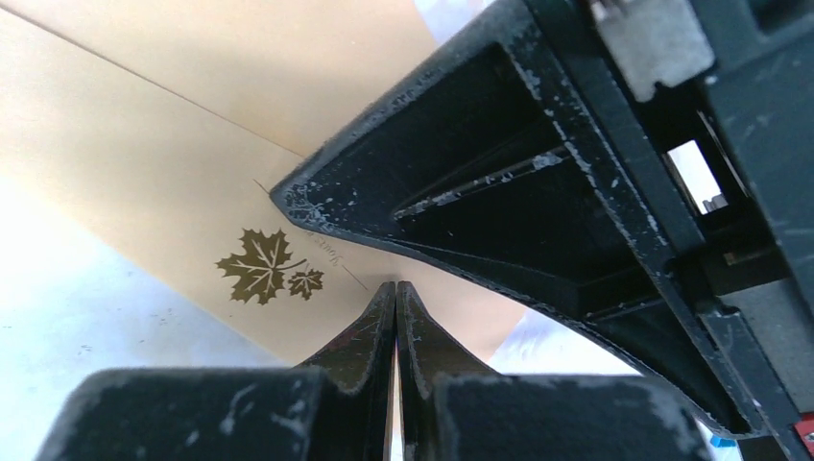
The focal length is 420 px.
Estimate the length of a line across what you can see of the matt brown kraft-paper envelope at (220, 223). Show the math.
Physical size ≈ 4.9 cm
Endpoints: (177, 290), (273, 144)
Size in the image = sqrt((273 - 177)^2 + (290 - 144)^2) = 175 px
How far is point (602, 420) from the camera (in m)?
0.03
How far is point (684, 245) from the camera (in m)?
0.06
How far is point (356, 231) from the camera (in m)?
0.11
